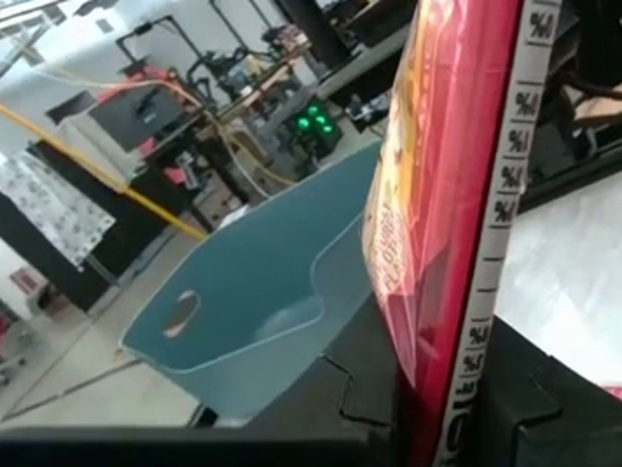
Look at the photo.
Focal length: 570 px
Relative to the camera, the spot at (601, 357) sits at a depth of 30.3 centimeters.
Looking at the spot at (131, 385) and the spot at (41, 202), what sits nearer the lens is the spot at (131, 385).
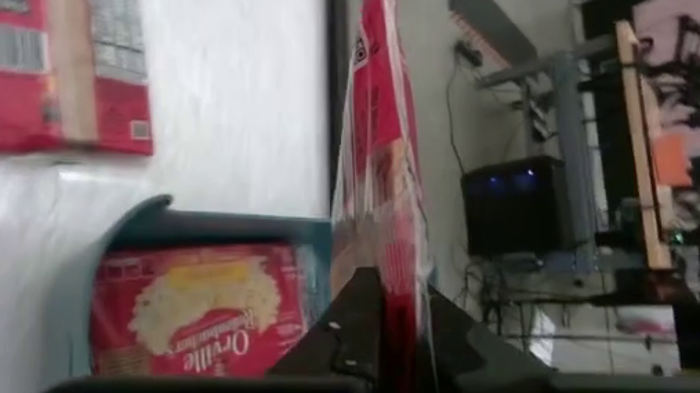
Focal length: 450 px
Relative to the camera, the spot at (79, 175) sits at a depth of 27.7 centimeters.
Looking at the spot at (413, 185) and the spot at (427, 361), what sits nearer the lens is the spot at (427, 361).
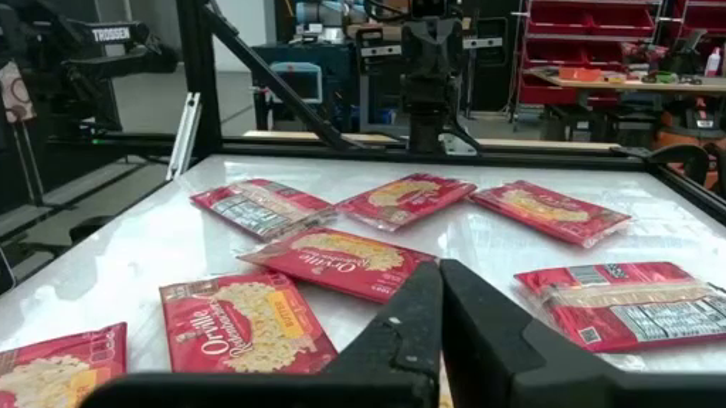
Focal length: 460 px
Relative to the camera, the spot at (203, 210) sits at a depth of 55.9 centimeters.
Looking at the spot at (226, 347) and the spot at (372, 98), what sits nearer the lens is the spot at (226, 347).
